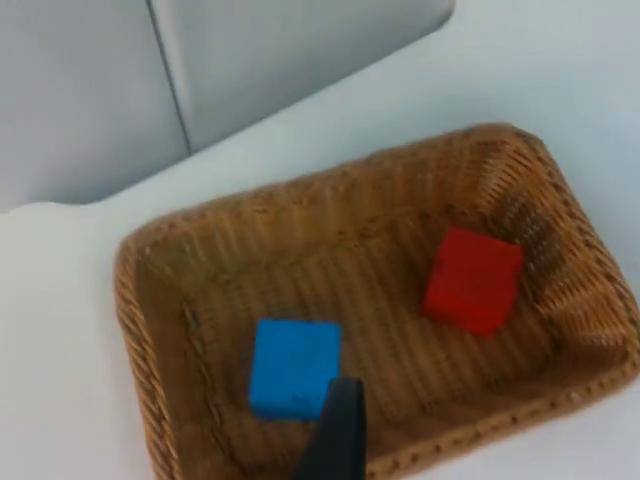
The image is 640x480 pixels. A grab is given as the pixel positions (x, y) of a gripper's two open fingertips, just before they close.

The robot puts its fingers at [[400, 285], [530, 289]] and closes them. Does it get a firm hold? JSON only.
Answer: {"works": true}

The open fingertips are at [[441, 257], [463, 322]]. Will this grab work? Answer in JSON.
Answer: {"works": false, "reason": "too_narrow"}

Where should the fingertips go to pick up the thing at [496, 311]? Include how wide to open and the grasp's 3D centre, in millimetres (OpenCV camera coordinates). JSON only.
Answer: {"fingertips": [[411, 270], [518, 305]], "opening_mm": 72, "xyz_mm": [93, 24, 406]}

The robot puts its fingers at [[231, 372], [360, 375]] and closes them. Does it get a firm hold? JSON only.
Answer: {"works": true}

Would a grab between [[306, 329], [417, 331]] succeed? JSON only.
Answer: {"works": false, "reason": "finger_hits_object"}

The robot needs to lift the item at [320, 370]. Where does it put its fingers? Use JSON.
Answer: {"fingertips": [[238, 369], [354, 380]]}

